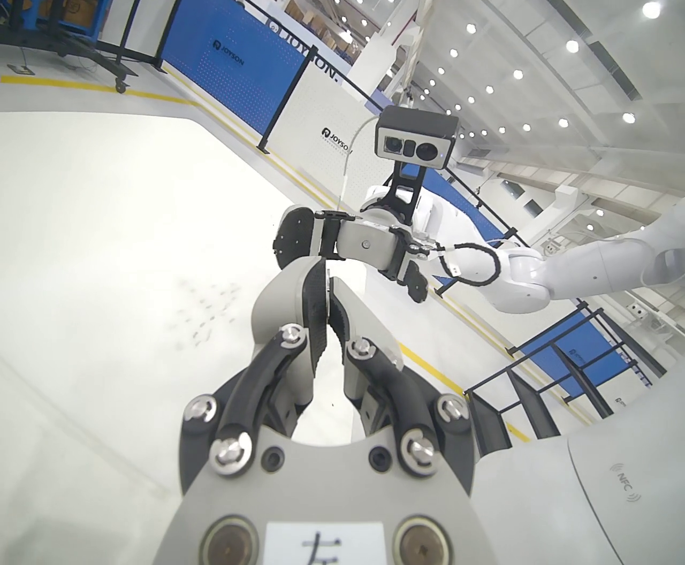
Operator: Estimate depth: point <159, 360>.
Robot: About 0.23 m.
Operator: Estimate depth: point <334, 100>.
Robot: About 2.77 m.
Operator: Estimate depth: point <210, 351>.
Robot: About 0.26 m.
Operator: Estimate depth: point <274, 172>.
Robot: About 2.89 m.
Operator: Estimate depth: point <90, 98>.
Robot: About 1.55 m.
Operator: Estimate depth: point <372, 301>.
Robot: About 2.37 m.
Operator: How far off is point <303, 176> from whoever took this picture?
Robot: About 3.30 m.
